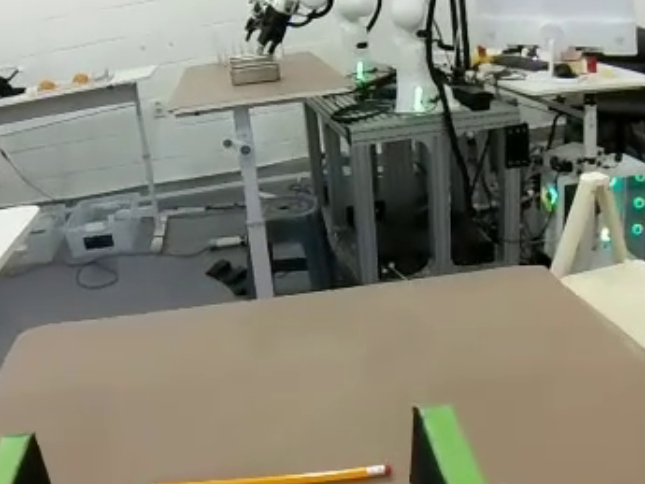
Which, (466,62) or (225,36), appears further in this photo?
(225,36)

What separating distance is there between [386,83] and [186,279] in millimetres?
1247

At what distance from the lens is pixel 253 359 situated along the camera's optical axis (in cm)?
62.3

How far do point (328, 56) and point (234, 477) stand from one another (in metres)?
3.461

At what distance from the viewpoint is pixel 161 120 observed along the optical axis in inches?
151.74

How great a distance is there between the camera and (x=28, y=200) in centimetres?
381.1

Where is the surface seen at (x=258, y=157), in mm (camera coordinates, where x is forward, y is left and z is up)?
(4116, 382, 514)

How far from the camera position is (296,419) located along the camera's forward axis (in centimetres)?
53.3

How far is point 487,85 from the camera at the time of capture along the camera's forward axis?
242.4cm

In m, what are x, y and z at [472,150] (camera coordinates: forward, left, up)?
(2.430, -0.549, 0.330)

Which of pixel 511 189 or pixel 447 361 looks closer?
pixel 447 361

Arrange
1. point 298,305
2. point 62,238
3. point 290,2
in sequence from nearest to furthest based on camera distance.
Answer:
1. point 298,305
2. point 290,2
3. point 62,238

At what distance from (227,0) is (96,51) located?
0.808 meters

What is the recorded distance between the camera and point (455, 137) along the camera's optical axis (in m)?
2.194

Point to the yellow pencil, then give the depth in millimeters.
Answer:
(264, 483), 456 millimeters

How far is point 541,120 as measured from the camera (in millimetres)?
2702

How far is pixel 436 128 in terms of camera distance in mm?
2194

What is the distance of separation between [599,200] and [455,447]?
3.924 feet
